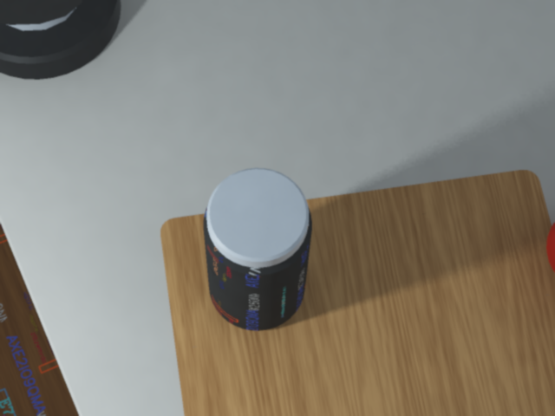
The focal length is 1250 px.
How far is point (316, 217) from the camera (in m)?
1.021
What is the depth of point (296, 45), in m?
1.086
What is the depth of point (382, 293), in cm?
99.6
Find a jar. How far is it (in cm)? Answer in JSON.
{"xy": [257, 248], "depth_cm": 84.7}
